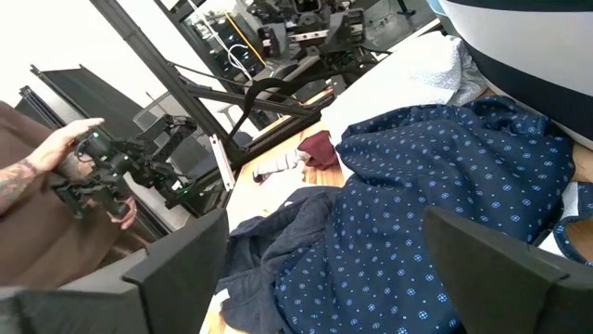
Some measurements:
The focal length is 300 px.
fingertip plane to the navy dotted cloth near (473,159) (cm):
11.8
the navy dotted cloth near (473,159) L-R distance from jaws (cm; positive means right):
11.8
